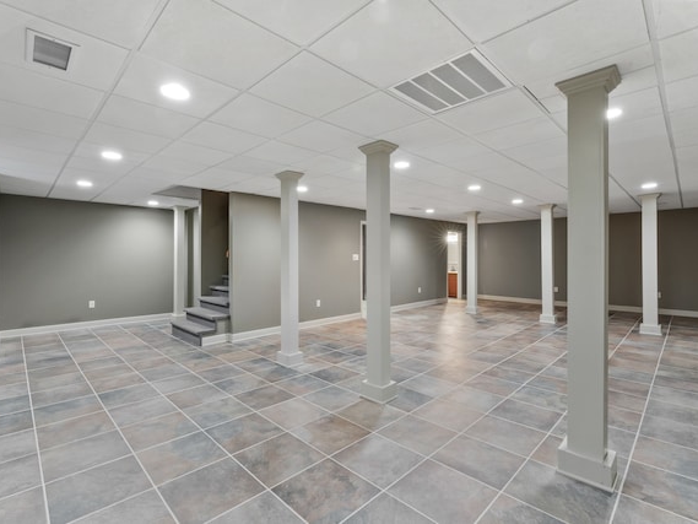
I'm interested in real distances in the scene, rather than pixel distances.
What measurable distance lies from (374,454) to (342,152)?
2.98 metres

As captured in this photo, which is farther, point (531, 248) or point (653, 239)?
point (531, 248)

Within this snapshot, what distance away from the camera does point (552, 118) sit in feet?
9.89

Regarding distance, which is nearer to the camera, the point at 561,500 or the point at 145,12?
the point at 145,12

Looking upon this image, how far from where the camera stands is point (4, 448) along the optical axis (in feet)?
8.74

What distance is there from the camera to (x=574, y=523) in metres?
1.96

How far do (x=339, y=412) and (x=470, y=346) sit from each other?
331 cm

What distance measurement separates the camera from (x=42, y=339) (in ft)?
20.2

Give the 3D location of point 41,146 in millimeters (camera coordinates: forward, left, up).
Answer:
(3636, 3278, 1226)

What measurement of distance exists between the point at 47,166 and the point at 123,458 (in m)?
3.96

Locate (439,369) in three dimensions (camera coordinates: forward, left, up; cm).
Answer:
(465, -119, -142)

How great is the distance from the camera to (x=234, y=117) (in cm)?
292

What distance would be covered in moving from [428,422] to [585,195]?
2.21 metres

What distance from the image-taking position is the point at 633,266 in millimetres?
9667

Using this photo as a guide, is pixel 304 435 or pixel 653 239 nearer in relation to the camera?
pixel 304 435

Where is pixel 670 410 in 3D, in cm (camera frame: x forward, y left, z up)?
(347, -310, -143)

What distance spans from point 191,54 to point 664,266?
11.5 metres

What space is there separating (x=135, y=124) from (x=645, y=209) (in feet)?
28.1

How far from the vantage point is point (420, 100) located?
265 centimetres

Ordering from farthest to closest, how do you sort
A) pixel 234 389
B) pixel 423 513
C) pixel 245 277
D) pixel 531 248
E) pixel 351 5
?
pixel 531 248 > pixel 245 277 > pixel 234 389 > pixel 423 513 > pixel 351 5

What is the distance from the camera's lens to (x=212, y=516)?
197cm

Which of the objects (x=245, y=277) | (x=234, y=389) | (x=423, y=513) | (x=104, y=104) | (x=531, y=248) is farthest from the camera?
(x=531, y=248)

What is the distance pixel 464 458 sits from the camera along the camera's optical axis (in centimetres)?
261
